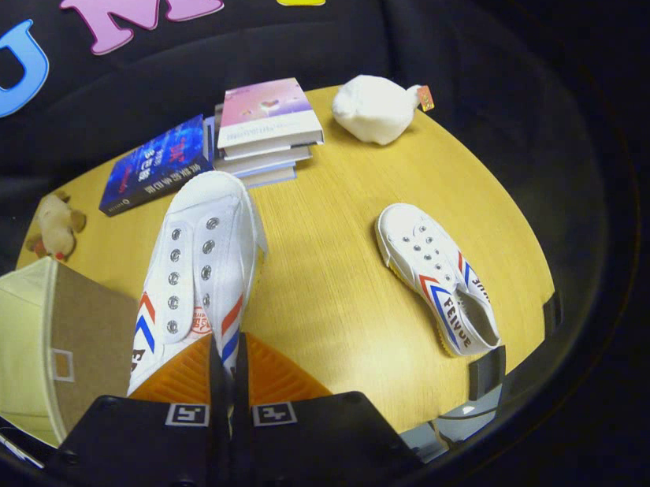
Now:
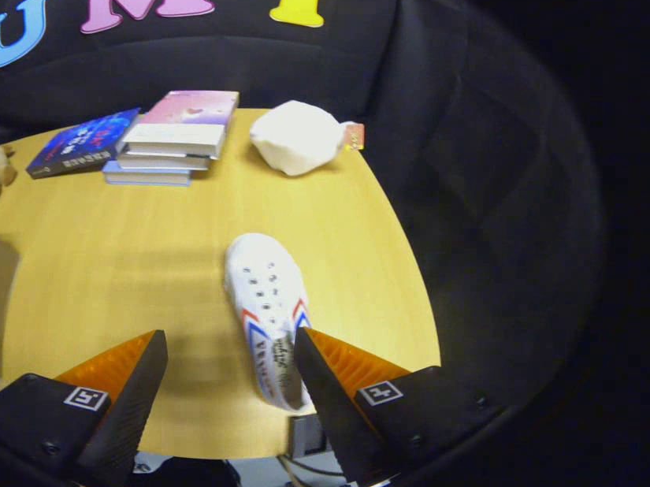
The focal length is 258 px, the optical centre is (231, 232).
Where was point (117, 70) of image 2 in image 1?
[151, 86]
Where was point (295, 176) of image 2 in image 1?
[387, 145]
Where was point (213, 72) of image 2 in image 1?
[250, 67]
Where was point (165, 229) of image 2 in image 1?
[299, 224]
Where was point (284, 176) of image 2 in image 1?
[378, 147]
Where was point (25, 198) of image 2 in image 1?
[110, 239]
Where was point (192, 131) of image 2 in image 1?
[289, 121]
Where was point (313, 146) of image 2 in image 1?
[398, 113]
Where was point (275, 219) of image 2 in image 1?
[394, 190]
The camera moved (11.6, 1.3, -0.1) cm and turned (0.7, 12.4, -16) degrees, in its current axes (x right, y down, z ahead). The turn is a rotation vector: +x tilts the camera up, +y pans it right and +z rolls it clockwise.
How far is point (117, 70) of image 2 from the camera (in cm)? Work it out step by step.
In image 1: (151, 86)
Lens distortion: too large to triangulate
Estimated depth: about 54.3 cm
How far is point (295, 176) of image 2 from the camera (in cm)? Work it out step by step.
In image 1: (387, 145)
Lens distortion: too large to triangulate
Estimated depth: about 45.2 cm
